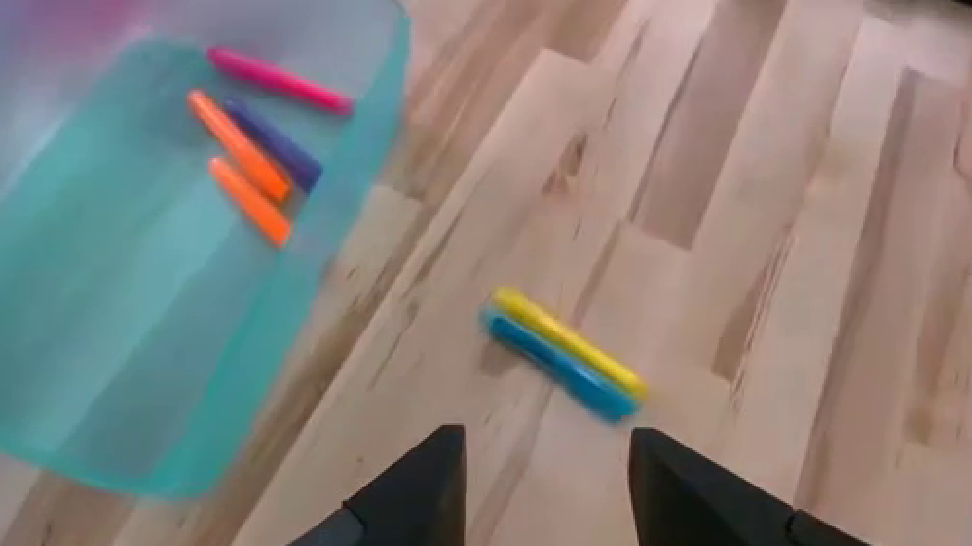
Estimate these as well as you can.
To slide the pink marker at (260, 73) toward the centre of the photo, which side of it should I push, left or right?
Answer: left
Suppose a gust pushed the yellow marker at (511, 303) leftward in the camera's view. Would that bring it nearer to the pink marker at (260, 73) side to side?
Answer: yes
The teal bin at (92, 307) never gets reached by a sideways scan starting at the image centre if the scan goes which way, left or right?
Answer: right
Which side of centre, right or left, is the only one the part of the teal bin at (92, 307) is absent from?
Answer: right
Treated as a south-up map, would the pink marker at (260, 73) lie to the south of the blue marker at (585, 383)?
Answer: yes
